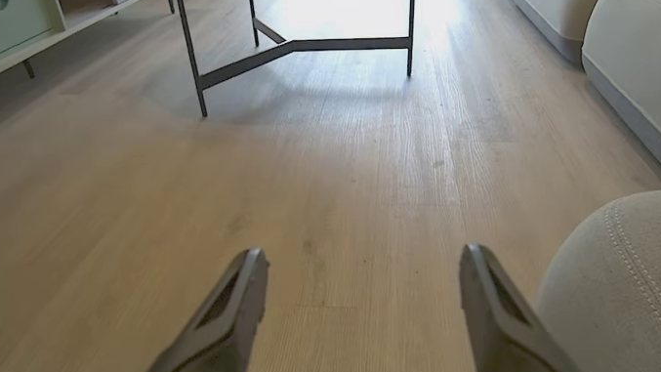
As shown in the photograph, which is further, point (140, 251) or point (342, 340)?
point (140, 251)

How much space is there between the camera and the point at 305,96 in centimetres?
153.6

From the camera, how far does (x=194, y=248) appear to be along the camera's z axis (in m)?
0.950

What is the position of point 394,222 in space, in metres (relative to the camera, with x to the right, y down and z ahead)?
(0.131, 0.073, 0.971)

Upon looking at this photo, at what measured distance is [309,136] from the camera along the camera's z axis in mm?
1305

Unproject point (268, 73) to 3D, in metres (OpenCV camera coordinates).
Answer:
(-0.220, -0.398, 1.718)

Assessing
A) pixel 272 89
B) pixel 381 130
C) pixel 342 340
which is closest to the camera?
pixel 342 340

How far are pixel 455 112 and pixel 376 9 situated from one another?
116.8 centimetres

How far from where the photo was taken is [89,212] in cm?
108.1

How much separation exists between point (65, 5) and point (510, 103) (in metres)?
1.750

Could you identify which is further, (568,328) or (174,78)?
(174,78)

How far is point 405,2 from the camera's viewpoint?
240.5 centimetres

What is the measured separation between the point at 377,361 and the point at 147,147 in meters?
0.894

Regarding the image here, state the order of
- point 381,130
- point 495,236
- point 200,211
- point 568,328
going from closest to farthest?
1. point 568,328
2. point 495,236
3. point 200,211
4. point 381,130

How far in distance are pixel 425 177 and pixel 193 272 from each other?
540 millimetres

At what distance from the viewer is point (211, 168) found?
3.928 feet

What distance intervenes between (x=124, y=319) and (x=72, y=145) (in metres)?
0.725

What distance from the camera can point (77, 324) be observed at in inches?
32.01

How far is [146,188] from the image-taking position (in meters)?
1.140

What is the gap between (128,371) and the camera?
0.725 metres

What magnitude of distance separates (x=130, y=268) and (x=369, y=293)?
45.1cm

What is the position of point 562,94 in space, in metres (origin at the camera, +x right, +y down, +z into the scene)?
(0.707, -0.280, 1.425)

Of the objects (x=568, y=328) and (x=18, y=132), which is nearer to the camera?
(x=568, y=328)
